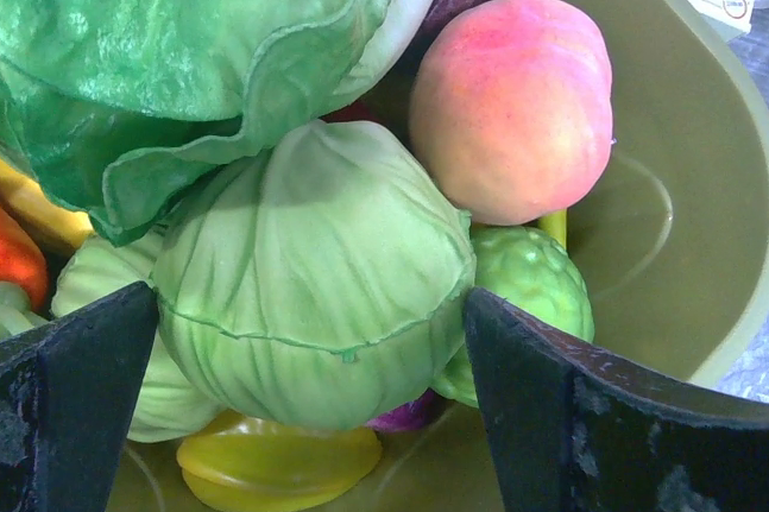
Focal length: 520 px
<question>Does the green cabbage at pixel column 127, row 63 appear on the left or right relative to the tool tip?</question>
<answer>Left.</answer>
